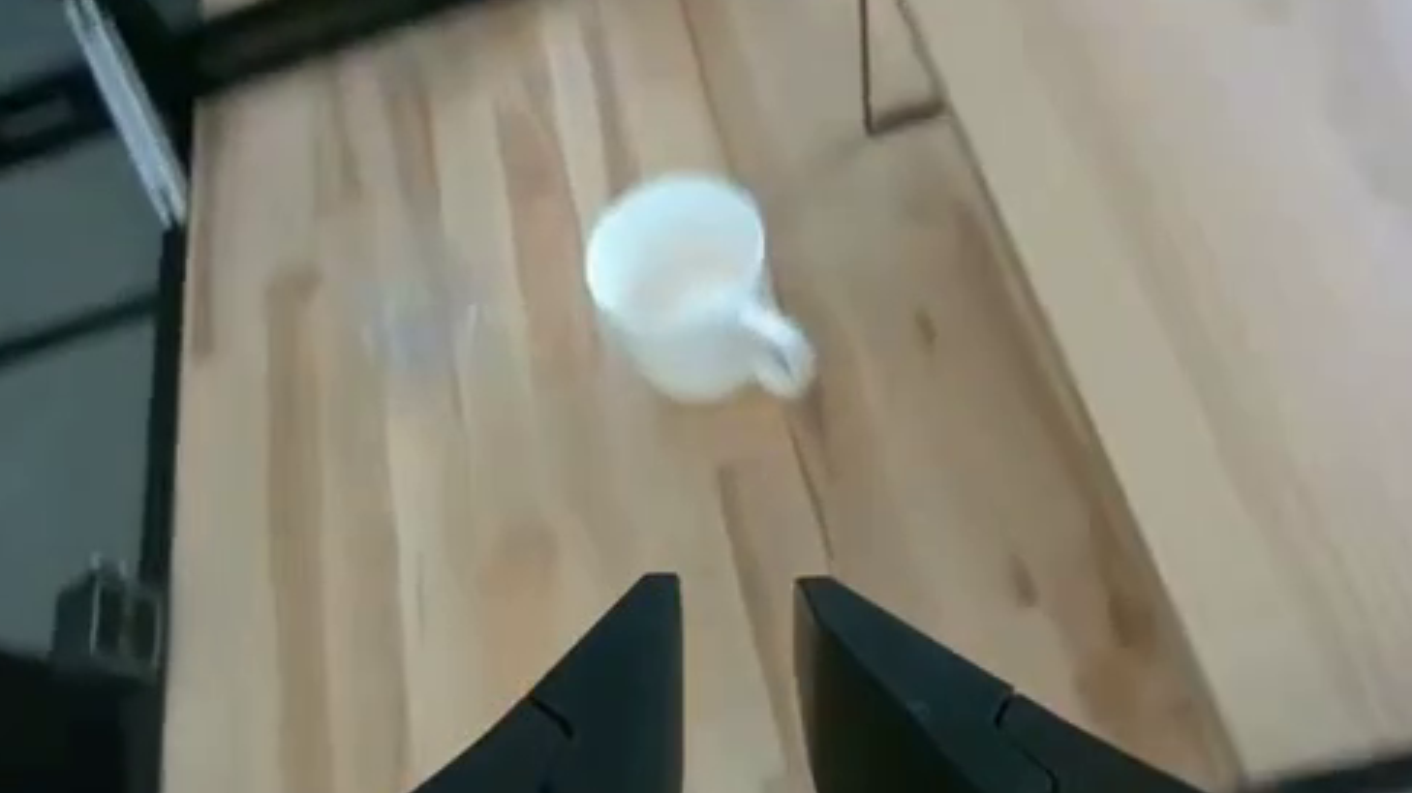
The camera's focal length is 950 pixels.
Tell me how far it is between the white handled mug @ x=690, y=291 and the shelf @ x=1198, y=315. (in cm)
21.8 cm
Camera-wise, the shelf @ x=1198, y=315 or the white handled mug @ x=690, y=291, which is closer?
the shelf
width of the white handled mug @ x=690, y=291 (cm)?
7.7 cm
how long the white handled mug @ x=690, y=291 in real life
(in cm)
11.6 cm
